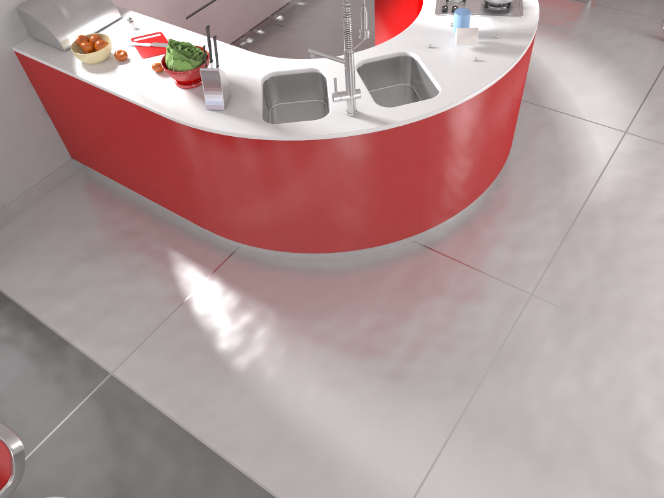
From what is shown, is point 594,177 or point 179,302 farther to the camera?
point 594,177

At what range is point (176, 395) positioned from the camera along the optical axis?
2694 mm

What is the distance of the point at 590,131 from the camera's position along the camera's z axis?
12.1 feet

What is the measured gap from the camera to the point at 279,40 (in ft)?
15.4

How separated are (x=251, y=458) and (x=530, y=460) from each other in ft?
3.84

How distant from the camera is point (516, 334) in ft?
9.10

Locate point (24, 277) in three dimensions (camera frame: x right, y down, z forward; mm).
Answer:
(-1726, 162, 3226)

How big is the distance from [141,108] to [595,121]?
9.26 feet

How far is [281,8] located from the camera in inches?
194

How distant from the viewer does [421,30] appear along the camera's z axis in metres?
2.96

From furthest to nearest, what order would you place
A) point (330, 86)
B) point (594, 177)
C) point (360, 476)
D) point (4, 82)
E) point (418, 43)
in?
point (594, 177) → point (4, 82) → point (418, 43) → point (330, 86) → point (360, 476)

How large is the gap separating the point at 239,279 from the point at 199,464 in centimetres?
100

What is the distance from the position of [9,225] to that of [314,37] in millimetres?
2676

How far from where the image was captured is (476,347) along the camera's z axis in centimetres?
274

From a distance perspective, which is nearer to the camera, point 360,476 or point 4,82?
point 360,476

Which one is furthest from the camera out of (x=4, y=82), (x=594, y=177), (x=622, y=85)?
(x=622, y=85)

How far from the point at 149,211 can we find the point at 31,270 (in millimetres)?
729

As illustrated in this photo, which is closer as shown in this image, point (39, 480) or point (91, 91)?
point (39, 480)

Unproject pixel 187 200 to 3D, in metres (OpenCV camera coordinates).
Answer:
(-0.78, -0.26, 3.13)

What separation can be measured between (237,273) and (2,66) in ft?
5.61

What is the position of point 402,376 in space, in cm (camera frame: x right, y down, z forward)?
(33, 59, 268)

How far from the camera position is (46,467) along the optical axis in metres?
2.51

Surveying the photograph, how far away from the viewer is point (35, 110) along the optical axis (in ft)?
11.2
